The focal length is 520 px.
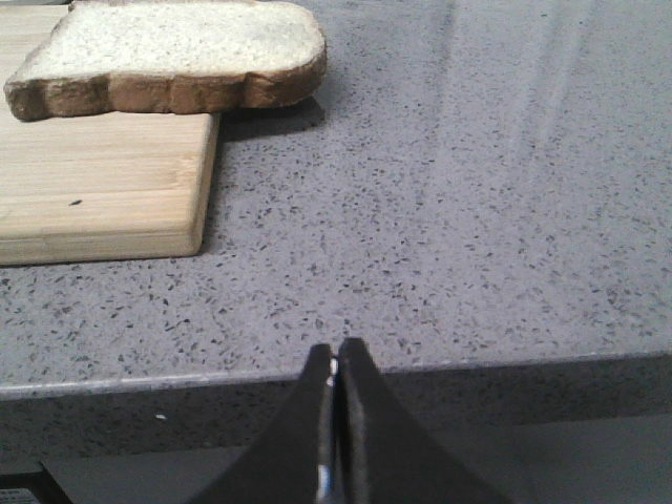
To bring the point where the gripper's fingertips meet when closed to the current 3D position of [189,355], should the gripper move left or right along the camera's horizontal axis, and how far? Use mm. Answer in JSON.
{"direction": "left", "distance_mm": 46}

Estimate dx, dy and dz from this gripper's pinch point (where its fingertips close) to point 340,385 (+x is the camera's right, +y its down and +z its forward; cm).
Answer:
(-0.2, -0.6, -2.4)

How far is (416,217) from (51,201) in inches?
5.33

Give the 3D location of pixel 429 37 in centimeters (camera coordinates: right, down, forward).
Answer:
(6.7, -14.0, 35.8)

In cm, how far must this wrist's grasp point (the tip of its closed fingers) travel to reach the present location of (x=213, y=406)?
5.6

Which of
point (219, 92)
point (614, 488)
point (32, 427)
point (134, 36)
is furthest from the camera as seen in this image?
point (134, 36)

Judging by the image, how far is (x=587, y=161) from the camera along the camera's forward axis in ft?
0.79

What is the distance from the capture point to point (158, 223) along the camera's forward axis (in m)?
0.18

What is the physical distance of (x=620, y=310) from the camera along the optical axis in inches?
6.70

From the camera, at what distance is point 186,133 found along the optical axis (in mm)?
223

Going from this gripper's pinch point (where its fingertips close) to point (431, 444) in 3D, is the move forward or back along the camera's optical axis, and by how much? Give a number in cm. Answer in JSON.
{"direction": "back", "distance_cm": 4.3}

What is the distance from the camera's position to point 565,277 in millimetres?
182

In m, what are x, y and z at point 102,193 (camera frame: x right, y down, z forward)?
(-0.084, -0.017, 0.190)

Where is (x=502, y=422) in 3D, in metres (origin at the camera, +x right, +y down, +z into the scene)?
(0.055, 0.059, 0.169)

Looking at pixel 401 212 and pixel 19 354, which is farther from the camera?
pixel 401 212

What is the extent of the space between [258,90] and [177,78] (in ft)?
0.12

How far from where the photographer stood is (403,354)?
6.16 inches

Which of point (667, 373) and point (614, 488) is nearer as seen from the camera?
point (667, 373)

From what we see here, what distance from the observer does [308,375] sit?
3.78 inches

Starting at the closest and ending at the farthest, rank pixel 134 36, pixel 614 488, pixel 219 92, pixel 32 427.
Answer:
pixel 32 427 < pixel 614 488 < pixel 219 92 < pixel 134 36

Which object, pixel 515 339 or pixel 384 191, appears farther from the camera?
pixel 384 191

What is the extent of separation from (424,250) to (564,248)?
5.2 cm

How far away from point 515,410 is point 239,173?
0.14m

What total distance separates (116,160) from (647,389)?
205 mm

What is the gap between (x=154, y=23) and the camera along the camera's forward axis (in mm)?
273

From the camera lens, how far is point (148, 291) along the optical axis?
6.90 inches

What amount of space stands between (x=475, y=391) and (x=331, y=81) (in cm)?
20.6
